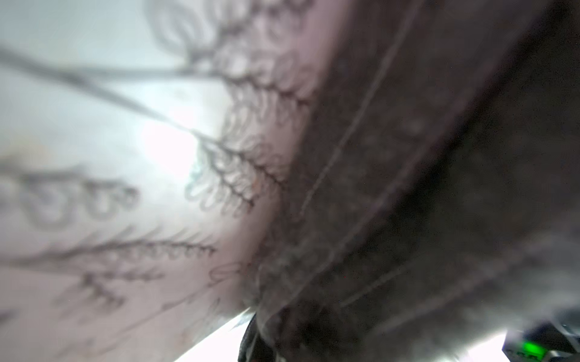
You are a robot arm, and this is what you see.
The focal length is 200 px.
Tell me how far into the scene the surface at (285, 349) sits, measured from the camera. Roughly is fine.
From the viewpoint of this photo, the surface at (285, 349) is 6cm away.
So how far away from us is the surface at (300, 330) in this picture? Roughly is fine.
The distance between the lens and the surface at (300, 330) is 6cm.
